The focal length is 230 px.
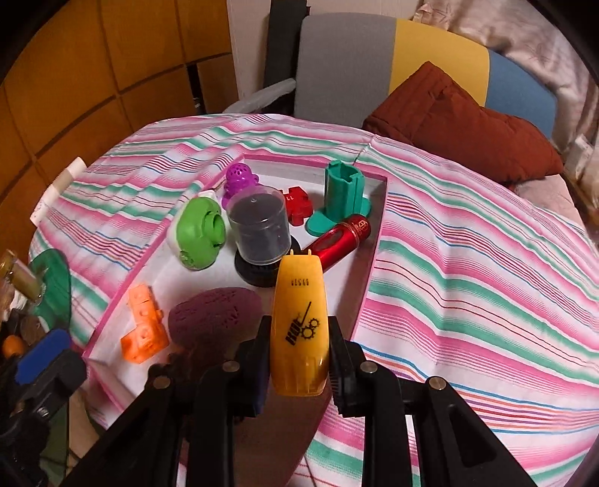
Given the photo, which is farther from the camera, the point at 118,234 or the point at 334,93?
the point at 334,93

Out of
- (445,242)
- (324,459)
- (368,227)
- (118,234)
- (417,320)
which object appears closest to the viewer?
(324,459)

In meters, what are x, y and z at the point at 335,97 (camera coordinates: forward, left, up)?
(0.730, -0.147, 0.646)

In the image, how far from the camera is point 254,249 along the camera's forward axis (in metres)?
0.163

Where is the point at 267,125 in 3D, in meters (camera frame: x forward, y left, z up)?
(0.380, 0.059, 0.258)

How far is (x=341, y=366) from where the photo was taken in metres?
0.080

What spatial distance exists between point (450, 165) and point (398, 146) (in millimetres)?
99

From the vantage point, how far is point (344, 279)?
0.186 m

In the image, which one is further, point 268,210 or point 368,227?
point 368,227

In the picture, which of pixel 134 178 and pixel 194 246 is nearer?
pixel 194 246

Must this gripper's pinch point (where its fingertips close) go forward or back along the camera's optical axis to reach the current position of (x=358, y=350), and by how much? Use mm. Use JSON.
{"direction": "back", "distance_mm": 36}

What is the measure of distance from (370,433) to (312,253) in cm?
13.7

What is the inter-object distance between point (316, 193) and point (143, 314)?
0.214 m

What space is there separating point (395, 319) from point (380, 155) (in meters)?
0.253

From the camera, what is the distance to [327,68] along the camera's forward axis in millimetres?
653

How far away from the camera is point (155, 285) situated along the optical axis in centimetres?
19.3

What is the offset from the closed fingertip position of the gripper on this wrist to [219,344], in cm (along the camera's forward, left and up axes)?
(0.6, 5.2, -1.6)

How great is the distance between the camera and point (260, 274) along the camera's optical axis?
7.11 inches

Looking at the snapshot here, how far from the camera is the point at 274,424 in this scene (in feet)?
0.411

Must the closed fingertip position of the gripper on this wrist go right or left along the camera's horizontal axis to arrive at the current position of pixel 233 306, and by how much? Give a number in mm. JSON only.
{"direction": "left", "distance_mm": 45}

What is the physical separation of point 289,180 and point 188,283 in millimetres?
169

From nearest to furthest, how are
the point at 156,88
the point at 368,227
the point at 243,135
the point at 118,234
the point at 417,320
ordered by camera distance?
the point at 417,320 → the point at 368,227 → the point at 118,234 → the point at 243,135 → the point at 156,88

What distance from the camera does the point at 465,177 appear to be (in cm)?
29.0

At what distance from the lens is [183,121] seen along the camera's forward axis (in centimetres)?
48.0

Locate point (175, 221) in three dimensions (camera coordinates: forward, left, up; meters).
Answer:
(0.168, 0.101, 0.033)

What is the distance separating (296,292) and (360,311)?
0.054m

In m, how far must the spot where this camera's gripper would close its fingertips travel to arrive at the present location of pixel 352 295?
0.063
